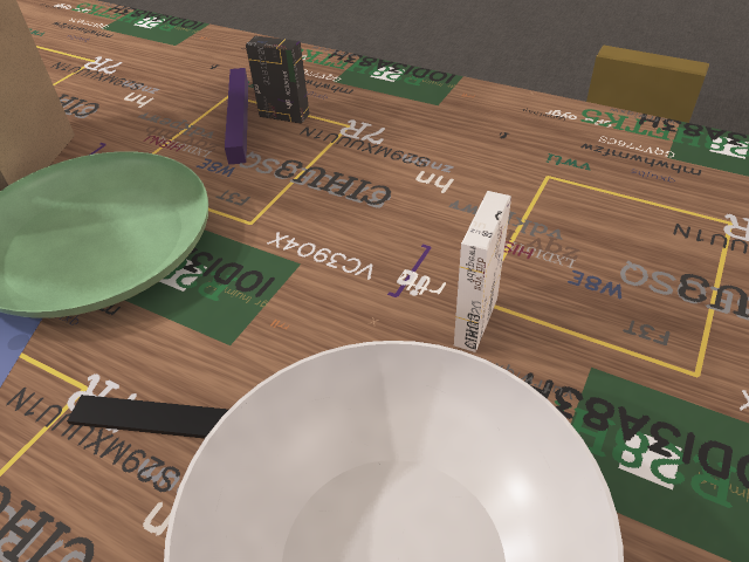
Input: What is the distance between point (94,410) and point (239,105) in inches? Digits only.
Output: 11.0
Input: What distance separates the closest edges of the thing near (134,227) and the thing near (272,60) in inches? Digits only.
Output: 3.8
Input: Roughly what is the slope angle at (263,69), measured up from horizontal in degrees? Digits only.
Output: 90
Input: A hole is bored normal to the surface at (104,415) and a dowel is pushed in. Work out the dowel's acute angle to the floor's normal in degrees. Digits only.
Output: 0
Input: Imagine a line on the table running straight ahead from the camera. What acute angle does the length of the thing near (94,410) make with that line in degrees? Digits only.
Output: 80
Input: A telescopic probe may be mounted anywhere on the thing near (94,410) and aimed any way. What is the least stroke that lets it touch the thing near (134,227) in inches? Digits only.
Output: 2.0
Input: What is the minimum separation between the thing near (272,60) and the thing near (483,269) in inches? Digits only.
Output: 9.0
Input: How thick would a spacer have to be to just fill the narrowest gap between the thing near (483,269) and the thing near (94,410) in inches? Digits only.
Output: 4.5
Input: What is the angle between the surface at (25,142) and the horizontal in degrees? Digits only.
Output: 90
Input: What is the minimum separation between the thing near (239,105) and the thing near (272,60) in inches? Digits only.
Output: 0.4
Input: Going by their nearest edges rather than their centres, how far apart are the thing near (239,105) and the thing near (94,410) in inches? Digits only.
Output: 8.3
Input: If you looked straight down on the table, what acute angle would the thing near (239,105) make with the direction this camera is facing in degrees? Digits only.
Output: 5
